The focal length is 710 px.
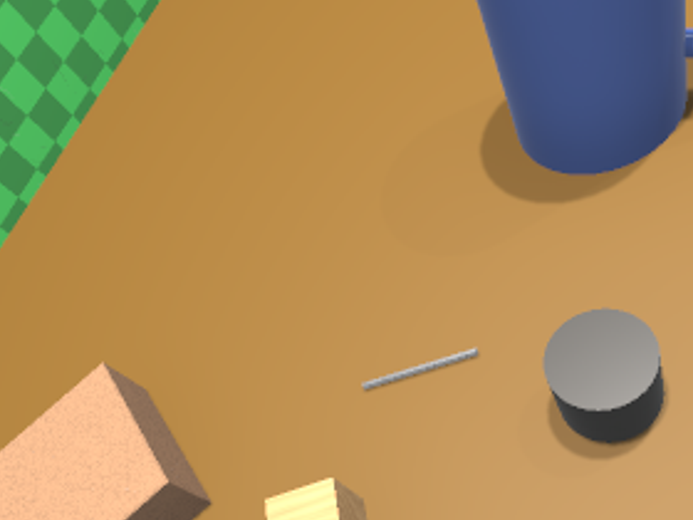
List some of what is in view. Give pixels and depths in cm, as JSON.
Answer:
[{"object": "cap", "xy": [605, 375], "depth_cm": 20.5}]

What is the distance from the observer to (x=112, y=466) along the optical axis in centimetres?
26.6

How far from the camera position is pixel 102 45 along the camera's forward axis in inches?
29.91

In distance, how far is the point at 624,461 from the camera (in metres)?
0.21

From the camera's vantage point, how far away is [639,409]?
0.20 meters

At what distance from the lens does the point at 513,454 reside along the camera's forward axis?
0.23 meters

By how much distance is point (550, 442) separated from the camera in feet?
0.75
